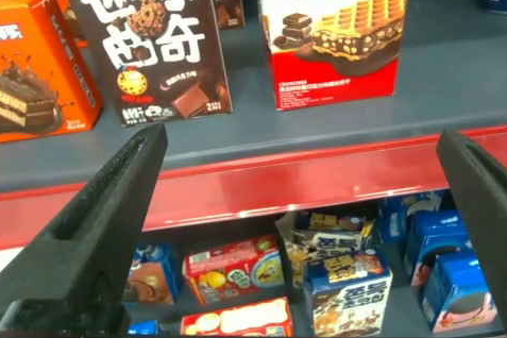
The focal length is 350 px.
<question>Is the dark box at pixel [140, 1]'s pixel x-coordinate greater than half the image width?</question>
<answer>no</answer>
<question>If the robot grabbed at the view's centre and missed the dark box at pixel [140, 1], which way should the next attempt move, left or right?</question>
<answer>left</answer>
